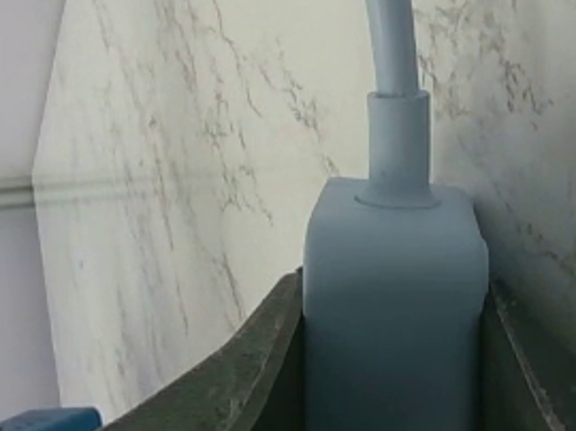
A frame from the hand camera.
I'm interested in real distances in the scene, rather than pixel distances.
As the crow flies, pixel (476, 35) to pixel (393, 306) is 5.7 cm.
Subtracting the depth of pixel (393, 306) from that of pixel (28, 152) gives 78.2 cm.
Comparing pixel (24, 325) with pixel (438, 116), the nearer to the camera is pixel (438, 116).
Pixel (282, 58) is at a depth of 23.8 cm.
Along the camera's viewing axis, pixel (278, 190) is 25.2 cm out.
